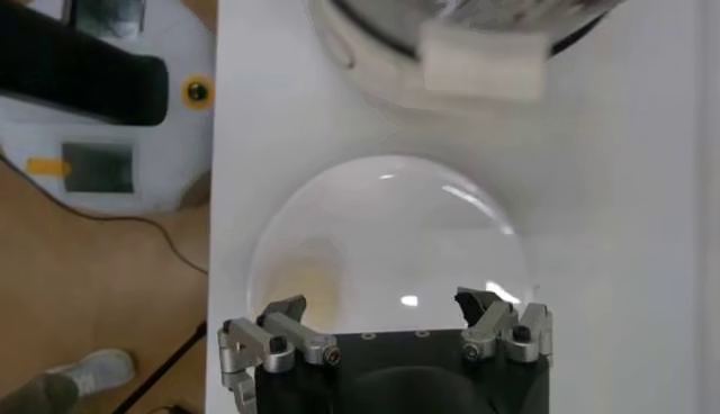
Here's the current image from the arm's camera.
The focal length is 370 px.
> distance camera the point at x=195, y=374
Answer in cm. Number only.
111.6
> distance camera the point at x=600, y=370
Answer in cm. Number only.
44.6
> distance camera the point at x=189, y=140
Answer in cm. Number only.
90.5
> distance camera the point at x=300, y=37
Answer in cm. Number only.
42.7
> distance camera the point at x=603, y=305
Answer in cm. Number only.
44.9
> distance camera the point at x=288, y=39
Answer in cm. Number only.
42.5
